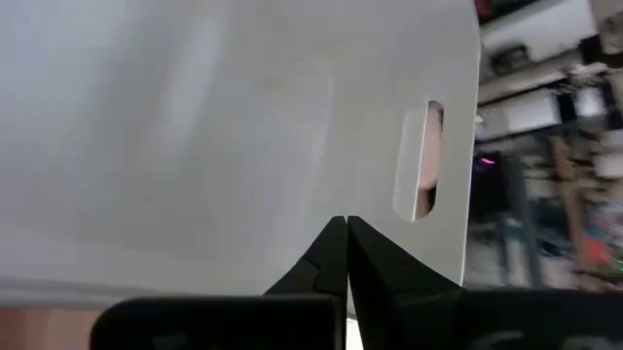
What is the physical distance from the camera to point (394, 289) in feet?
0.199

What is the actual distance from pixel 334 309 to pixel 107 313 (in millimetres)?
25

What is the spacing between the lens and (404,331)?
0.174 feet

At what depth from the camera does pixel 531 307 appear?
0.034 m

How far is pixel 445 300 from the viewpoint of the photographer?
0.041 metres

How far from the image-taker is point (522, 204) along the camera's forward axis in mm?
2330

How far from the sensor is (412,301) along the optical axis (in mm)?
54

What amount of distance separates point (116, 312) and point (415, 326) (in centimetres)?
4.1

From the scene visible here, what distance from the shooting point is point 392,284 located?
2.44 inches

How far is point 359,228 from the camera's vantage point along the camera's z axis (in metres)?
0.093

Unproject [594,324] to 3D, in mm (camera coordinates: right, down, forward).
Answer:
(31, 17, 35)

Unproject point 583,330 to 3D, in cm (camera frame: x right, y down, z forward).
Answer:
(3.0, 1.7, 3.5)

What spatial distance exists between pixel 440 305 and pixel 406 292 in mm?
17

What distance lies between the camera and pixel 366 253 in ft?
0.251

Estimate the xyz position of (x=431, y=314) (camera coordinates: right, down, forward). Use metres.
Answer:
(0.016, 0.019, 0.044)
